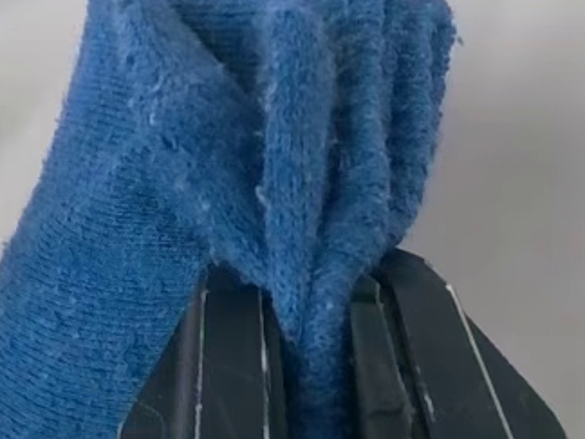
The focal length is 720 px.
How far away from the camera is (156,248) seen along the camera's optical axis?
9.7 cm

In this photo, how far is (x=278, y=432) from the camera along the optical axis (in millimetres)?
61

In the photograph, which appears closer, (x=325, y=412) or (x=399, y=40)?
(x=325, y=412)

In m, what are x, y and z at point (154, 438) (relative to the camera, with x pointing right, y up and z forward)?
(-0.012, -0.019, 0.062)

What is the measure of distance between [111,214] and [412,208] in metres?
0.042

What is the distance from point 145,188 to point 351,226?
3.3 cm

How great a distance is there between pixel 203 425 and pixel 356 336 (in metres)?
0.017

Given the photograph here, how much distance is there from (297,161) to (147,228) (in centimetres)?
3.0

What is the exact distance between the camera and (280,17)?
8.7 centimetres

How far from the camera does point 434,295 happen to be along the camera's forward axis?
0.249 ft

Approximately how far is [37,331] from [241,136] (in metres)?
0.045

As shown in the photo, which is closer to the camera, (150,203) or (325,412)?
(325,412)

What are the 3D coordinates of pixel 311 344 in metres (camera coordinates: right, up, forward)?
(0.002, -0.012, 0.071)

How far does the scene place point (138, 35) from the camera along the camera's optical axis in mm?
94

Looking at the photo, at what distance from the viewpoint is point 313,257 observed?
0.075 meters

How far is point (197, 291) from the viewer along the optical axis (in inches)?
3.01

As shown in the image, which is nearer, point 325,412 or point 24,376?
point 325,412

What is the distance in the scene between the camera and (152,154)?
0.296 ft

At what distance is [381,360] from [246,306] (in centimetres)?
1.5

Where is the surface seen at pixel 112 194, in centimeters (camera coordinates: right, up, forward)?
(-2.6, 0.4, 10.0)

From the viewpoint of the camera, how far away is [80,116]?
0.110m
